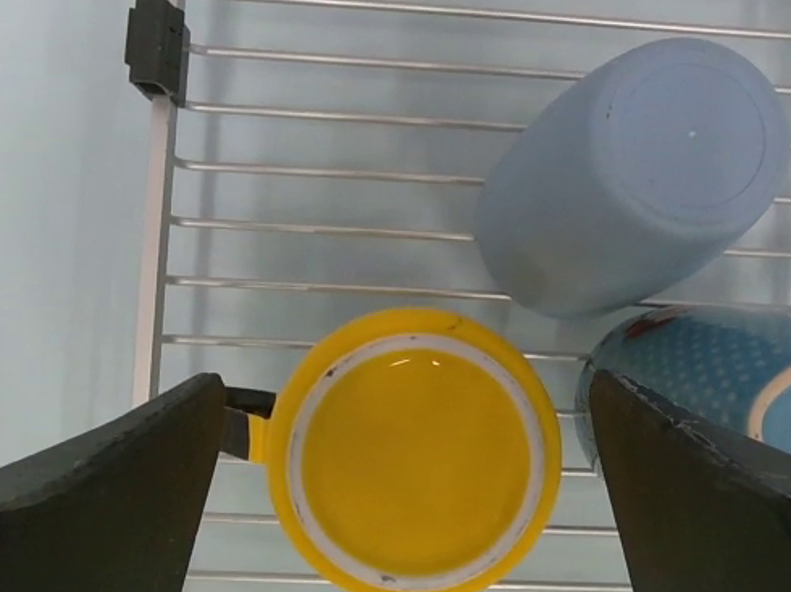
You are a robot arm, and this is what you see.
Splitting the picture with one vertical line so the pale blue cup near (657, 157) and the yellow mug land on different sides, which side gets the pale blue cup: left or right?
Answer:
right
If image x increased to the left instead, would the x of the pale blue cup minus the x of the yellow mug be positive or negative?
Answer:
negative
